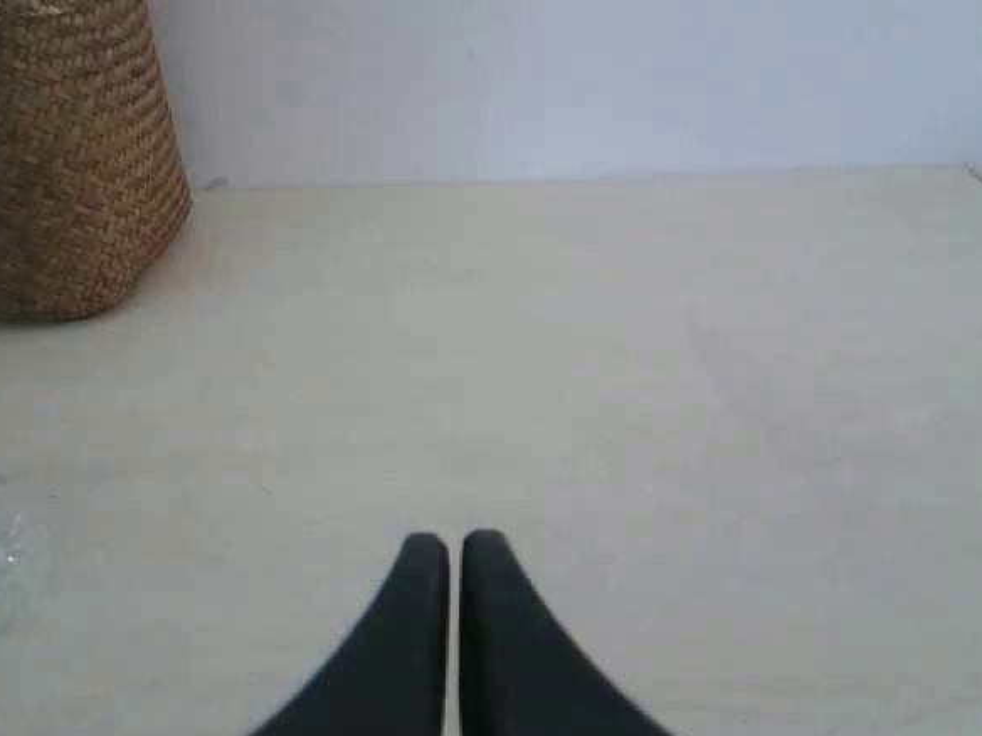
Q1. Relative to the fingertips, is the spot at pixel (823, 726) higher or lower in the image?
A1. lower

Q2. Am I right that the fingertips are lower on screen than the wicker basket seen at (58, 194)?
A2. yes

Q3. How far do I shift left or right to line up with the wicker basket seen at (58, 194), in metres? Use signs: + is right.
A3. -0.226

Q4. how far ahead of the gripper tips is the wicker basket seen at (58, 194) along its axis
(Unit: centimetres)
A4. 38.4

